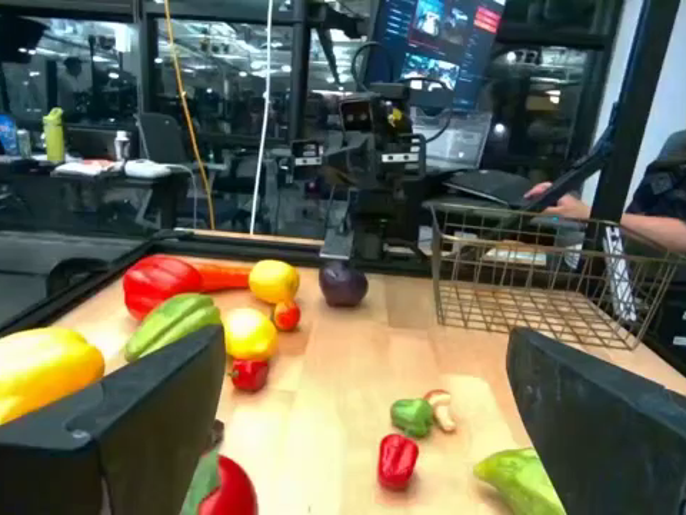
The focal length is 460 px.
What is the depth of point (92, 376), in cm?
35.3
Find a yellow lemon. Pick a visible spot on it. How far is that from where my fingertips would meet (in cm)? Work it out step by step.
Where the fingertips would meet: pixel (371, 343), depth ≈ 11.0 cm
Yellow lemon: pixel (275, 276), depth ≈ 60.3 cm
Forward = object depth - fingertip depth = 60.3 - 11.0 = 49.3 cm
Right of the fingertips ≈ -8.0 cm
Down from the fingertips ≈ 0.0 cm
Total distance = √(forward² + right² + down²) = √(49.3² + (-8.0)² + 0.0²) = 49.9 cm
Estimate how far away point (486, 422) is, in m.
0.406
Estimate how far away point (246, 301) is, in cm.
62.6
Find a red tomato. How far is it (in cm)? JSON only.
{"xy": [227, 494], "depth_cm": 25.2}
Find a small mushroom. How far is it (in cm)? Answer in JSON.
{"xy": [436, 398], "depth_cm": 39.8}
